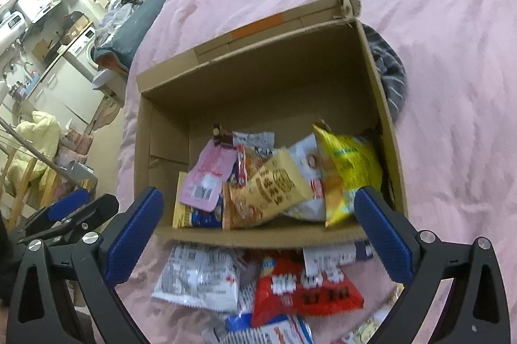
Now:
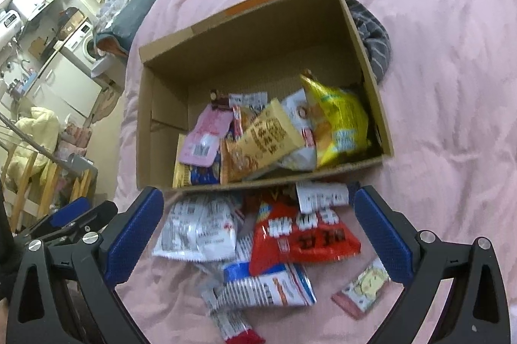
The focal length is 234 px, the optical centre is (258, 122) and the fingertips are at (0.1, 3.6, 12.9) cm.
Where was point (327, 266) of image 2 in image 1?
[329, 318]
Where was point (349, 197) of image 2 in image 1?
[356, 255]
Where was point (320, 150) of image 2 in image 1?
[329, 206]
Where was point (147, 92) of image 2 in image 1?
[145, 124]
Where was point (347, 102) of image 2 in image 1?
[361, 156]
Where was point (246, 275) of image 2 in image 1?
[248, 326]
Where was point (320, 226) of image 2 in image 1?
[324, 285]
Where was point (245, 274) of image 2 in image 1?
[247, 326]
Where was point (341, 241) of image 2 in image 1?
[345, 298]
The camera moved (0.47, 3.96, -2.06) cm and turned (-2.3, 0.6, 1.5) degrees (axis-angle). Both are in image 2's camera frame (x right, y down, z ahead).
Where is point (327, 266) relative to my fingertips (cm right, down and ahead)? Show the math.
Match in image 1: (329, 318)
Lens distortion: too large to triangulate
Estimated depth ~ 19.2 cm
Right of the camera ~ 6.8 cm
Down from the camera ~ 14.3 cm
From the fingertips = (right, down, depth) - fingertips = (6.8, 14.3, 19.2) - (0.1, 3.6, 12.9) = (6.7, 10.7, 6.3) cm
Between the fingers? no
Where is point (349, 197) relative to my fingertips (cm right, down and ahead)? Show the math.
Match in image 1: (356, 255)
Lens distortion: too large to triangulate
Estimated depth ~ 20.2 cm
Right of the camera ~ 8.7 cm
Down from the camera ~ 7.2 cm
From the fingertips = (right, down, depth) - fingertips = (8.7, 7.2, 20.2) - (0.1, 3.6, 12.9) = (8.6, 3.6, 7.3) cm
Between the fingers? no
